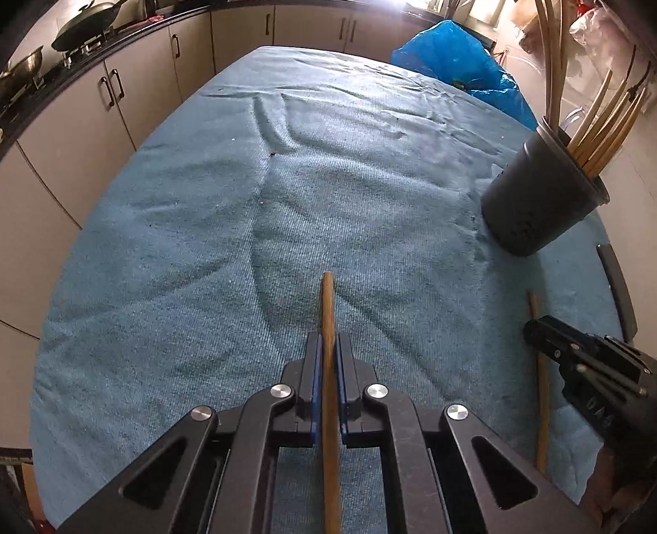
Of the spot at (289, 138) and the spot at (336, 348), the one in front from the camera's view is the spot at (336, 348).
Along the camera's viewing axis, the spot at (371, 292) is 14.5 cm out.
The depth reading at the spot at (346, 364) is 9.3 cm.
